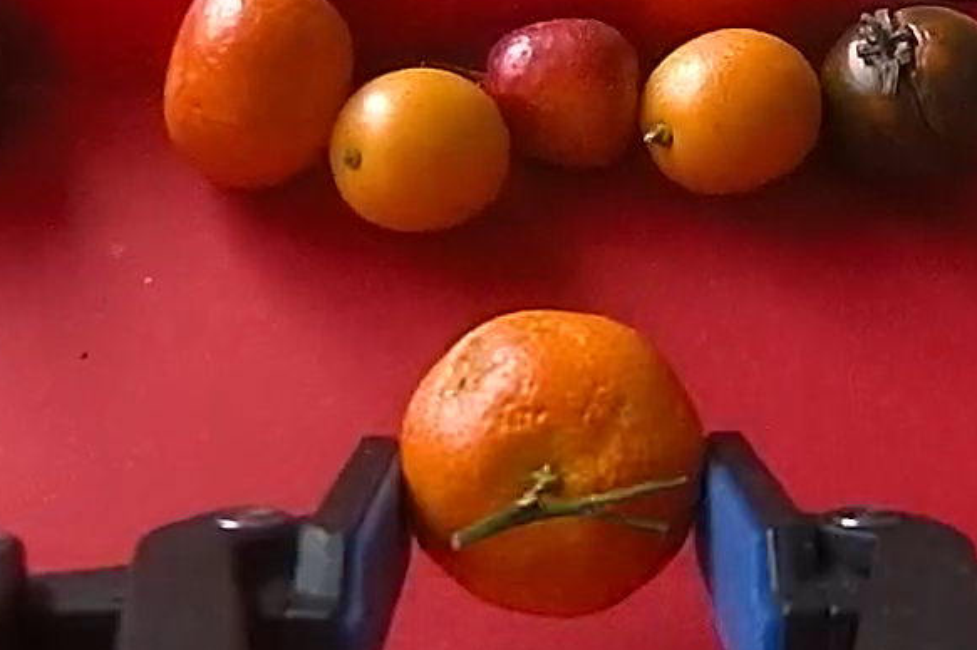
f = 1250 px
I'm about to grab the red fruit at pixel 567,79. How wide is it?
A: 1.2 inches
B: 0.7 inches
A

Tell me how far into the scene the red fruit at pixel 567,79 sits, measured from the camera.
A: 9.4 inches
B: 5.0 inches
A

